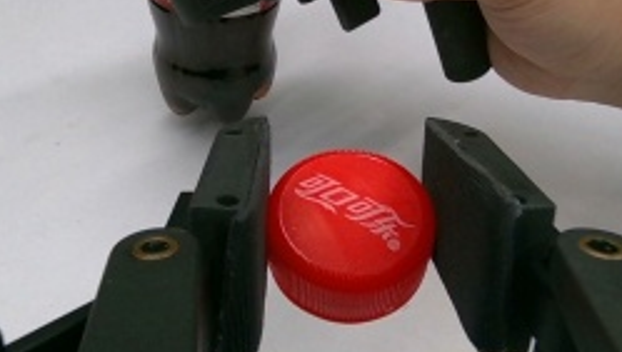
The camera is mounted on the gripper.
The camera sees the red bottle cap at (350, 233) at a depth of 89 mm.
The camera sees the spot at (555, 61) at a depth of 216 mm.
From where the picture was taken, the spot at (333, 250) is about 88 mm away.
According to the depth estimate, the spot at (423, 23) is 414 mm from the camera.
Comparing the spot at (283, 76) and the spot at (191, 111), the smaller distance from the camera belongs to the spot at (191, 111).
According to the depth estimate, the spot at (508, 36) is 212 mm from the camera.
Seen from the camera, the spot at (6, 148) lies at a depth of 272 mm.
